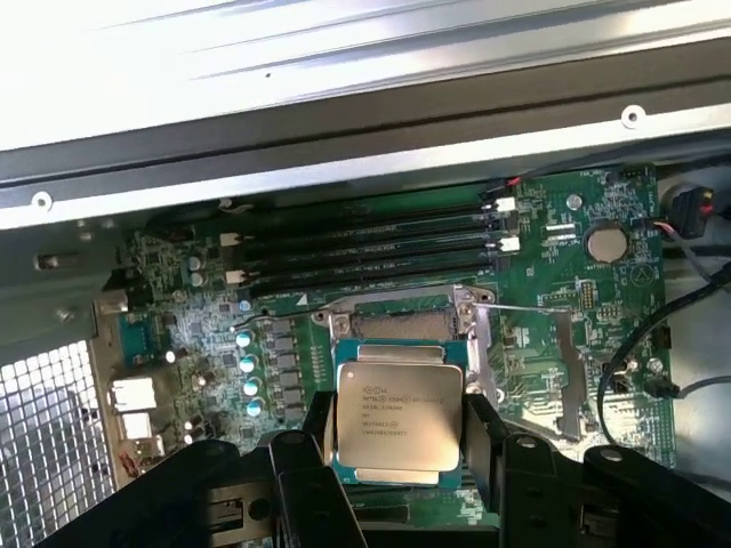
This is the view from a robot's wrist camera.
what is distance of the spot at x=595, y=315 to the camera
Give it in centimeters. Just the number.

25

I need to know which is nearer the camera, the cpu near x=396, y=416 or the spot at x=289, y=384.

cpu near x=396, y=416

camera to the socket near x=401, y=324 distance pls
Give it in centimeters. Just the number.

25

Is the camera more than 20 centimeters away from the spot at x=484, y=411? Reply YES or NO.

NO

